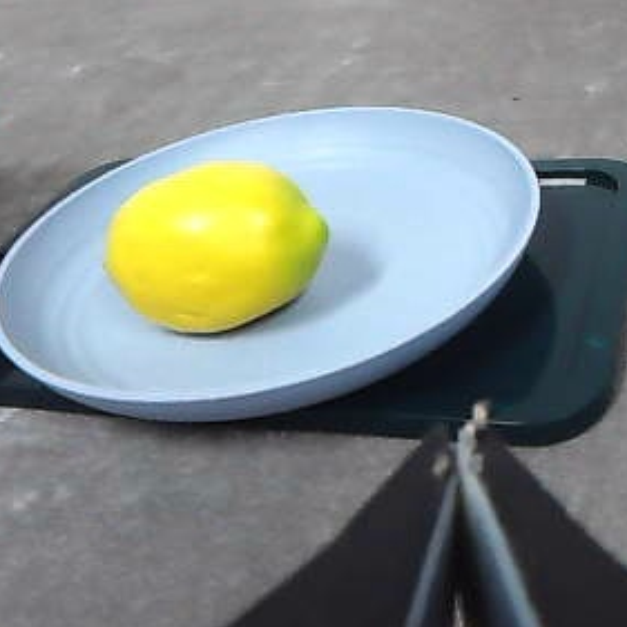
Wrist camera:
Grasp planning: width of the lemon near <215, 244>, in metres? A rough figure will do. Around 0.07 m across.
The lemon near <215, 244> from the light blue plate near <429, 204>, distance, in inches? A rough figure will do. Just about 4 in.
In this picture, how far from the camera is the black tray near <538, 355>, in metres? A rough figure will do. Approximately 0.33 m.
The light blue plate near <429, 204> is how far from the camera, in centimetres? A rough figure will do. 41 cm.
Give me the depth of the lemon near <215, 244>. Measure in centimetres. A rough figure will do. It's 33 cm away.
